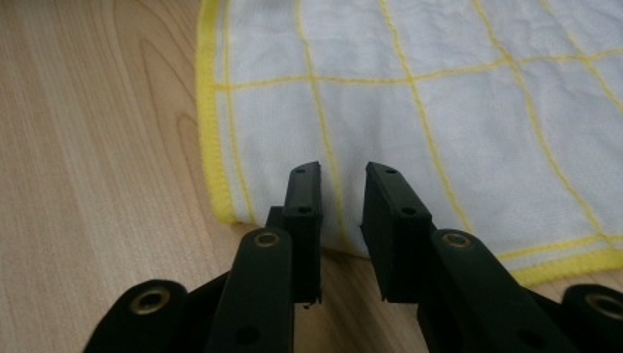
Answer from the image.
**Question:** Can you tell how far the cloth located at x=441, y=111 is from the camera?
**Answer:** Measured from the camera, the cloth located at x=441, y=111 is 13.5 centimetres away.

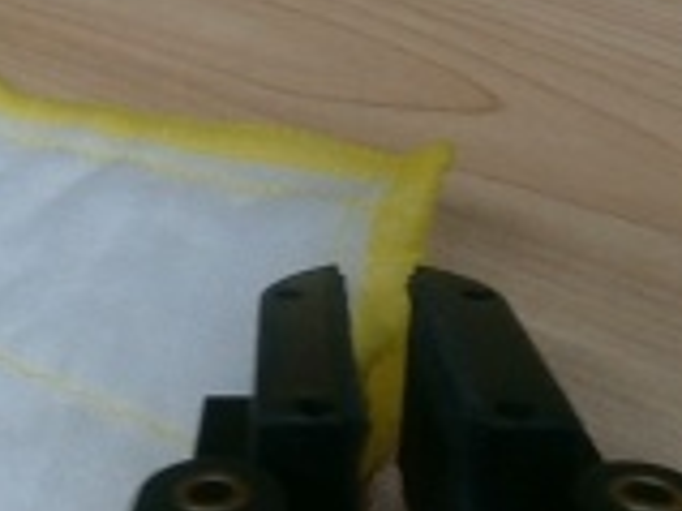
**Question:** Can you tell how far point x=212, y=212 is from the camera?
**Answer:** Measured from the camera, point x=212, y=212 is 12.7 centimetres away.

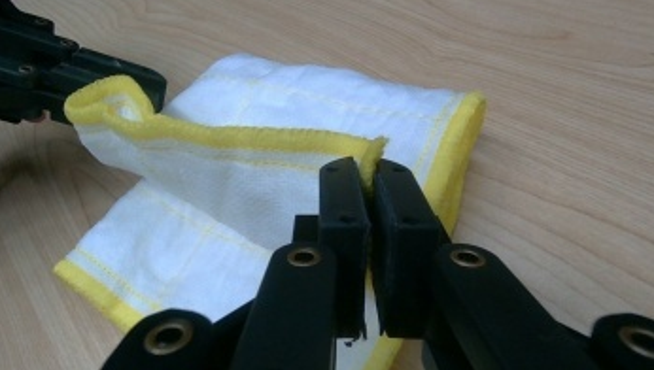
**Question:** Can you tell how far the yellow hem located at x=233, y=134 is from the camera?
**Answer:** Measured from the camera, the yellow hem located at x=233, y=134 is 13.2 centimetres away.

